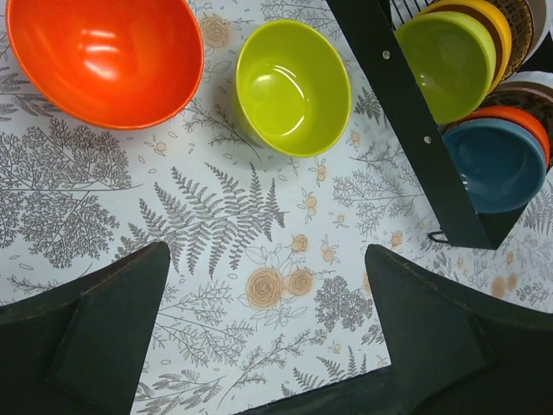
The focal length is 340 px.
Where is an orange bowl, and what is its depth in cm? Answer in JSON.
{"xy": [117, 64], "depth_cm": 23.9}
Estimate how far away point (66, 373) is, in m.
0.076
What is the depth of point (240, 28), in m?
0.310
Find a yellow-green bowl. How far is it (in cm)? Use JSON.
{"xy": [292, 90], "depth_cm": 32.3}
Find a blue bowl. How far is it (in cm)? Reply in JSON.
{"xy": [498, 157], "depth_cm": 37.5}
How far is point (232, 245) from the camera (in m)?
0.308
